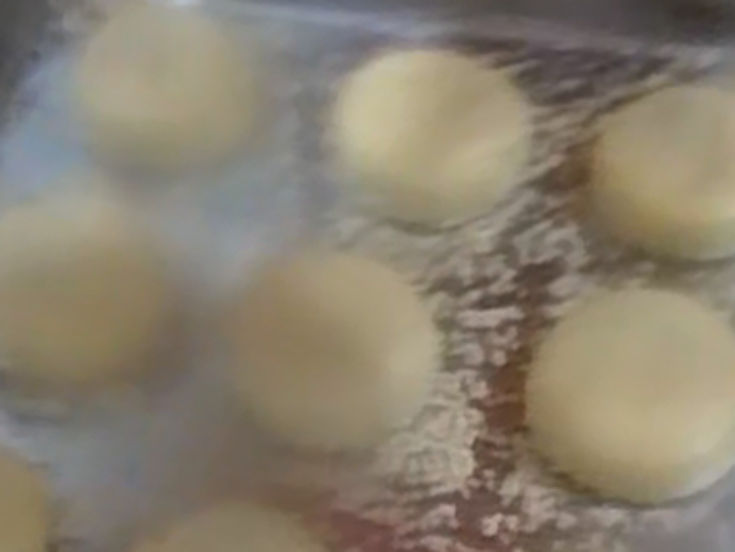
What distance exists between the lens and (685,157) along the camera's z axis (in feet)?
1.490

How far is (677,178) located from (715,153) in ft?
0.043

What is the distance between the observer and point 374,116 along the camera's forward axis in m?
0.486

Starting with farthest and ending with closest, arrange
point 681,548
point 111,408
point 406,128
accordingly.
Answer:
point 406,128 > point 111,408 > point 681,548

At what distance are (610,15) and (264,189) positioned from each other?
0.459ft

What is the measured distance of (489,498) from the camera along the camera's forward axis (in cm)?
39.9

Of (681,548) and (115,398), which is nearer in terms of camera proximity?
(681,548)

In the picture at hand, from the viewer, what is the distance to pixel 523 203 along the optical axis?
0.474 m

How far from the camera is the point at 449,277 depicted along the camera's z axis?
45.4 cm

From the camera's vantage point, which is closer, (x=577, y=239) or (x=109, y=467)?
(x=109, y=467)

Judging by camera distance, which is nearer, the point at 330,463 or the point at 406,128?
the point at 330,463

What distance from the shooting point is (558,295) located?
44.2 centimetres

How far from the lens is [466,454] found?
1.344 ft

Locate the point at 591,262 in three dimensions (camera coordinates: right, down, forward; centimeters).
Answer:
(6.9, -0.4, 45.9)

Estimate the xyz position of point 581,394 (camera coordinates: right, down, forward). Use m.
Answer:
(0.056, 0.031, 0.392)

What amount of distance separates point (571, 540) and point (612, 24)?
0.675 feet

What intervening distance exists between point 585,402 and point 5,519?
152 millimetres

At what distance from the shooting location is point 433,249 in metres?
0.462

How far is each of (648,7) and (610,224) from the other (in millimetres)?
99

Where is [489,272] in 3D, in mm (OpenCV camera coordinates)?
(37, -1, 453)

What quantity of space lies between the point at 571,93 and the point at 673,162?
0.061 metres

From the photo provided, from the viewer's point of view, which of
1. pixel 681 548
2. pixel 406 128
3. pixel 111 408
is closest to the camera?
pixel 681 548

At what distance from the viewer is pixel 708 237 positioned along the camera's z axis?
445 mm
